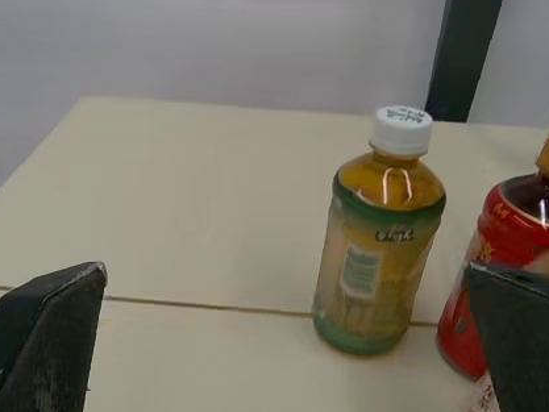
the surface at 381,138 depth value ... 0.265 metres.
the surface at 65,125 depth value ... 0.614 metres.
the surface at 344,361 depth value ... 0.319 metres.
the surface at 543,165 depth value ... 0.265 metres.
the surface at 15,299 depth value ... 0.074 metres.
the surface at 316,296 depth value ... 0.338 metres.
